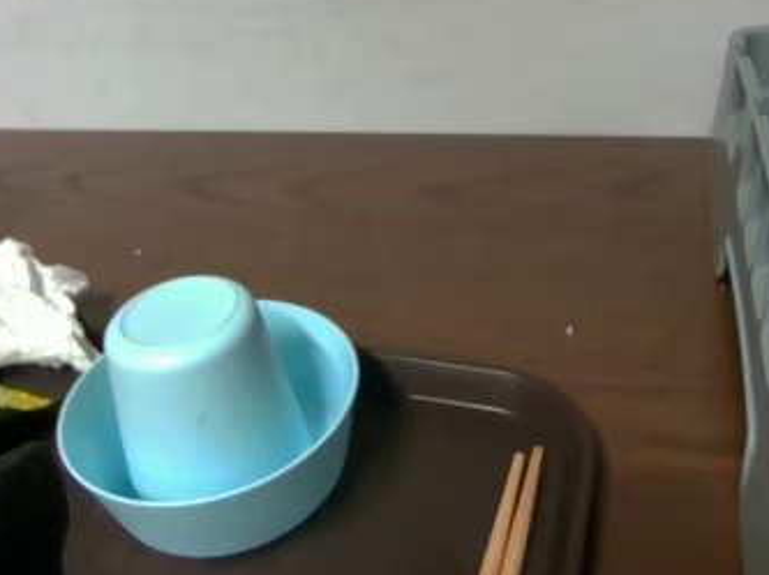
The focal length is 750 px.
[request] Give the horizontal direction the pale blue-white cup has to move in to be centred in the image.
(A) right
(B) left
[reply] A
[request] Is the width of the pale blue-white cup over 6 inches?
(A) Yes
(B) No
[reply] B
